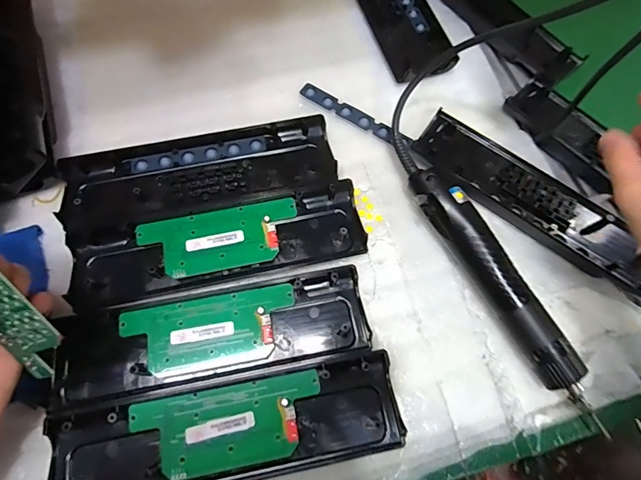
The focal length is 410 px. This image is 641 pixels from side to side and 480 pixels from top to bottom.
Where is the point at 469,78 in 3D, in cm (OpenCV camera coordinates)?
(16.2, -17.7, 43.8)

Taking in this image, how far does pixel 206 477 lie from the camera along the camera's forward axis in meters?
0.29

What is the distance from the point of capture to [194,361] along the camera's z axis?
0.32 meters

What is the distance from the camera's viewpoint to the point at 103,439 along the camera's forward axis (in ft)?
0.97

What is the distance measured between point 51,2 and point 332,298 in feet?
1.55

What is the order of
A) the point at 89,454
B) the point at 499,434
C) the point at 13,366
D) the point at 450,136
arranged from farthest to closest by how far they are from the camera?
the point at 450,136 → the point at 499,434 → the point at 89,454 → the point at 13,366

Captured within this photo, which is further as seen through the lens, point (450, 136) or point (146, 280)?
point (450, 136)

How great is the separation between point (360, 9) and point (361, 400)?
0.42m

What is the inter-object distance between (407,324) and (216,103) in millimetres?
285

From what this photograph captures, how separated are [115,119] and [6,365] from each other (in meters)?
0.24

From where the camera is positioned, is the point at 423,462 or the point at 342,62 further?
the point at 342,62

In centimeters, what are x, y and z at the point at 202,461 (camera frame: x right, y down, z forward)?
(-8.3, 15.4, 29.5)

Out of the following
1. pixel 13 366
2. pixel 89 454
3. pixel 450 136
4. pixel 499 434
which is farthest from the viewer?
pixel 450 136

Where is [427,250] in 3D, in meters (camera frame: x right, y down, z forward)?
(0.095, 0.008, 0.368)

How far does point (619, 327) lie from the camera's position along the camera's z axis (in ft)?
1.15

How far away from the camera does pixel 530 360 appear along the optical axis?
1.062 feet

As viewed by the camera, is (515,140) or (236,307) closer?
(236,307)

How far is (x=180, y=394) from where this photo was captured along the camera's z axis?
0.31m

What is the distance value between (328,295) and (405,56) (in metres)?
0.28

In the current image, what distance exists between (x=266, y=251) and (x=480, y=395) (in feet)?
0.67

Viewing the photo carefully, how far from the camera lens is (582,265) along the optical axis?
1.214 feet

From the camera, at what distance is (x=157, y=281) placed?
0.34m

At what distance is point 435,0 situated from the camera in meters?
0.48
